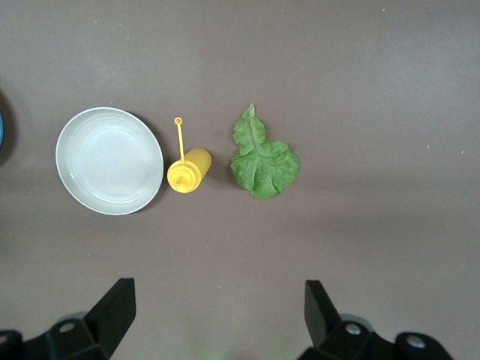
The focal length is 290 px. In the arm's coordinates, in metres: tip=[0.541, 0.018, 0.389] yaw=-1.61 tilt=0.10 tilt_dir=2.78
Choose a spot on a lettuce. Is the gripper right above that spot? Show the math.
Lettuce: pixel (262, 159)
Where the gripper would land: (240, 171)
Gap right in the image ≈ 0.040 m
Gap up in the image ≈ 0.022 m
Image right, in the arm's axes = (cos(yaw), sin(yaw)) = (cos(-1.61), sin(-1.61)) = (-0.039, -0.999)
Image up, in the arm's axes = (-sin(yaw), cos(yaw)) = (0.999, -0.039)
Move = gap right · image right + gap up · image up = 0.040 · (-0.039, -0.999) + 0.022 · (0.999, -0.039) = (0.020, -0.041) m
New position = tip + move = (0.541, 0.018) + (0.020, -0.041) = (0.561, -0.023) m
Distance to move = √(0.020² + (-0.041)²) = 0.046 m
Lined up (within 0.02 m)? 0.046 ≥ 0.02, so no
